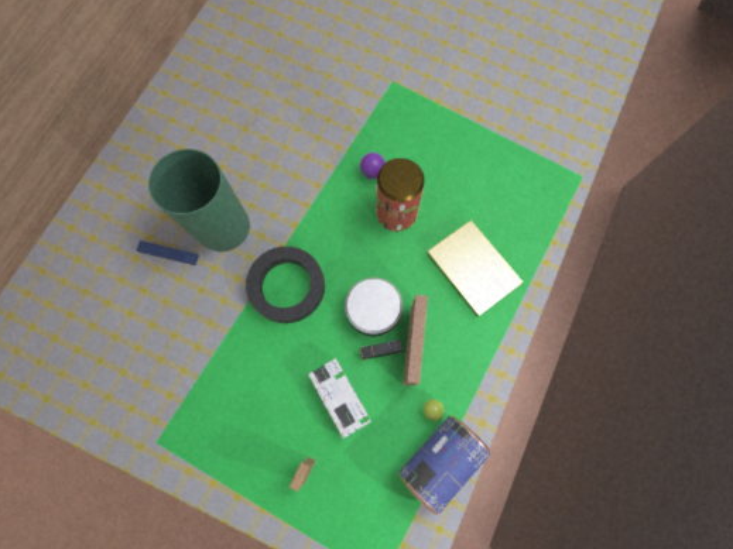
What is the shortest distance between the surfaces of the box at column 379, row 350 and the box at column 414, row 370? ~6 mm
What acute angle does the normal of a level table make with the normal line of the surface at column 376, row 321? ~0 deg
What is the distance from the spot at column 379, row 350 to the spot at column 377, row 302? ~70 mm
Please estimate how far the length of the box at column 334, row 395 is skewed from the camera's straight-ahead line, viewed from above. ~27 deg
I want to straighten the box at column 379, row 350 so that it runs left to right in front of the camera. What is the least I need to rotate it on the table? ~11 deg
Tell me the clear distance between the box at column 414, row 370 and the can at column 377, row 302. ~14 mm
